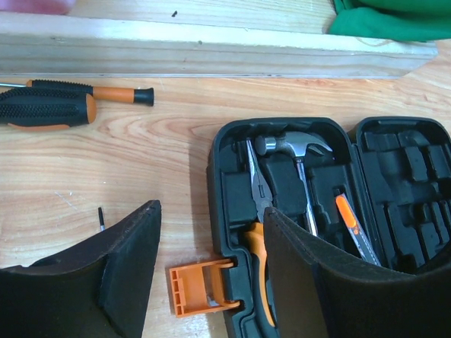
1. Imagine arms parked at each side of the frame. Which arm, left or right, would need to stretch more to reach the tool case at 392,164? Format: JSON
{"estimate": "left"}
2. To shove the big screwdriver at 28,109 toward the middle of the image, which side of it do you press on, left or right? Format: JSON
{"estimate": "left"}
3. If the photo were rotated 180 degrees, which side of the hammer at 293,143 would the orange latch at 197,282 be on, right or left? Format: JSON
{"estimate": "right"}
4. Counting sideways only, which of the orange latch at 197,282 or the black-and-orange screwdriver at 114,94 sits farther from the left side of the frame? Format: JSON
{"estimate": "the orange latch"}
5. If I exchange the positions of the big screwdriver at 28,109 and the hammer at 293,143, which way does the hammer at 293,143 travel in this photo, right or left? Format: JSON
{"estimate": "left"}
